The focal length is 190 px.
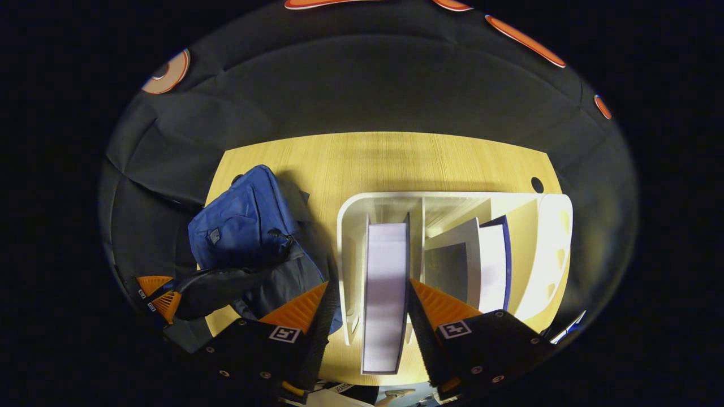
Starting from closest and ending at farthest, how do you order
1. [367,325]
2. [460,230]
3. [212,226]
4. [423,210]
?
[367,325], [460,230], [423,210], [212,226]

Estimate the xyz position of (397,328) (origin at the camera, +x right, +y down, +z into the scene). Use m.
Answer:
(0.026, 0.103, 0.109)

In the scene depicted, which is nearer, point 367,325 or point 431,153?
point 367,325

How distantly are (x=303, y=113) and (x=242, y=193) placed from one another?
0.728 feet

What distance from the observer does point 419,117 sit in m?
0.33

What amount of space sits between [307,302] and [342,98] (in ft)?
1.13

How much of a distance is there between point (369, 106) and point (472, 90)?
198 mm

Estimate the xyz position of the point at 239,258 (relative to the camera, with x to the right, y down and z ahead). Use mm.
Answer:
(-236, 107, 279)

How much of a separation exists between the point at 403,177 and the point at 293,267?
30.3cm

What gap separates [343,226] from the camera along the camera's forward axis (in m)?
0.20

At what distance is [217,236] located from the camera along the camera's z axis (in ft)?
0.94

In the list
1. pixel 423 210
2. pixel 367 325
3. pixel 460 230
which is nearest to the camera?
pixel 367 325

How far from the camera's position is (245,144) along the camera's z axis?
0.43 m

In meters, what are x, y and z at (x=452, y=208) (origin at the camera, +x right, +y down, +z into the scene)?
(0.111, -0.001, 0.207)

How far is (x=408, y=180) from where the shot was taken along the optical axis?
0.38 meters

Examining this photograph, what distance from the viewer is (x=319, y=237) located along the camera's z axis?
0.37 metres

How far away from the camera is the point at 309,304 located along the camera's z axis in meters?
0.10

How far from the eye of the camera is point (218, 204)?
300mm

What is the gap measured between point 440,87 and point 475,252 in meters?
0.28

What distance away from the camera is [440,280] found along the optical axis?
182 millimetres

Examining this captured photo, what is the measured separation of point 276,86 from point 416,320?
1.285 feet

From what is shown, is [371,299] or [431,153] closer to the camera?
[371,299]

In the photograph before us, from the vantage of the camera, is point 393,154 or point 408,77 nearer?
point 408,77
